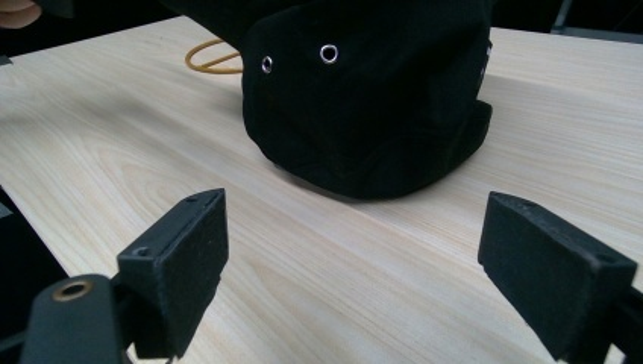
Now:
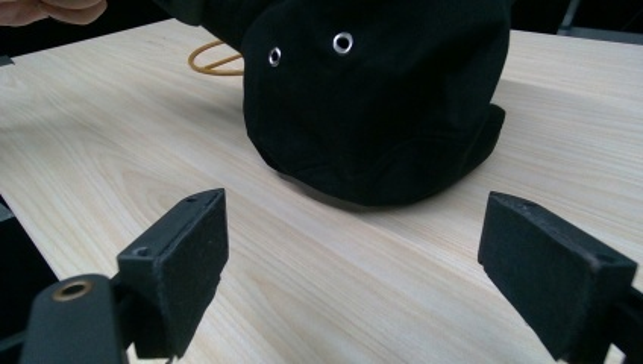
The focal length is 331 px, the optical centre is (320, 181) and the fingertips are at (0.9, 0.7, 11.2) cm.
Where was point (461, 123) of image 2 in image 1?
[444, 121]
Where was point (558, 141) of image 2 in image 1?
[544, 133]
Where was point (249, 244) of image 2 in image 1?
[245, 232]
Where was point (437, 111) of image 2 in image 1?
[420, 111]
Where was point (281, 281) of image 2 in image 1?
[275, 265]
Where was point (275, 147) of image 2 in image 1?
[271, 146]
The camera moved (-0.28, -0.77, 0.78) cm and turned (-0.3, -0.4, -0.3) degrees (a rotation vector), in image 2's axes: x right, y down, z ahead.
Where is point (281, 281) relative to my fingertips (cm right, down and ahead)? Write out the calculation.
Match in image 1: (275, 265)
Lens distortion: small
With the camera's turn undone = (275, 265) rotated by (0.3, 0.4, 0.3) degrees = (277, 263)
Parallax in y = 263 - 281 = -18 px
Pixels from centre = 263 - 181 = 82 px
Depth = (focal length * move down - pixels from centre * move ahead) / parallax = (331 * (-0.77) - 82 * 0.78) / (-18) = (-254.87 - 63.96) / (-18) = -318.83 / (-18) = 17.7 cm
Right of the camera = (x - centre x) * depth / focal length = (281 - 320) * 17.7 / 331 = -2.1 cm
Down from the camera = (y - centre y) * depth / focal length = (281 - 181) * 17.7 / 331 = 5.3 cm
From the fingertips = (right, down, depth) - fingertips = (-2.1, 5.3, 17.7) - (0.9, 0.7, 11.2) = (-3.0, 4.6, 6.5) cm
Between the fingers? no
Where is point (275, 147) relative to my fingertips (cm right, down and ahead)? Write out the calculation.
Match in image 1: (271, 146)
Lens distortion: small
With the camera's turn undone = (271, 146) rotated by (0.3, 0.4, 0.3) degrees = (274, 144)
Parallax in y = 144 - 147 = -3 px, too small to triangulate
Depth ≈ 20.7 cm
Right of the camera = (x - centre x) * depth / focal length = (275 - 320) * 20.7 / 331 = -2.8 cm
Down from the camera = (y - centre y) * depth / focal length = (147 - 181) * 20.7 / 331 = -2.1 cm
From the fingertips = (right, down, depth) - fingertips = (-2.8, -2.1, 20.7) - (0.9, 0.7, 11.2) = (-3.7, -2.8, 9.5) cm
Between the fingers? no
